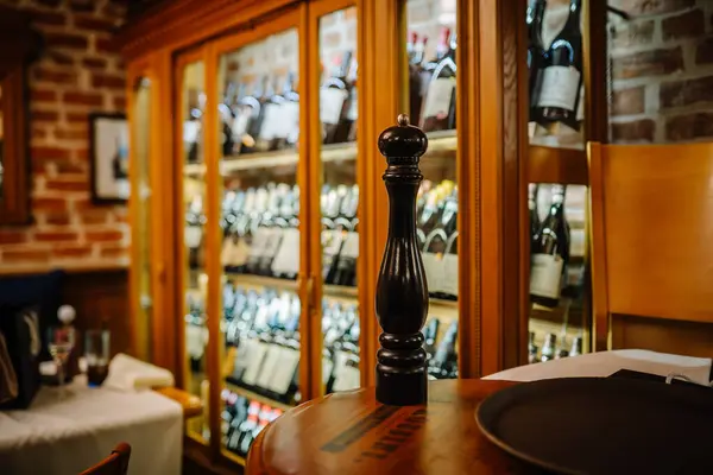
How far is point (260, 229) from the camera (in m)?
2.87
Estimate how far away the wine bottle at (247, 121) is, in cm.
294.9
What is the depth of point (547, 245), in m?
1.95
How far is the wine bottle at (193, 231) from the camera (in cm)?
318.4
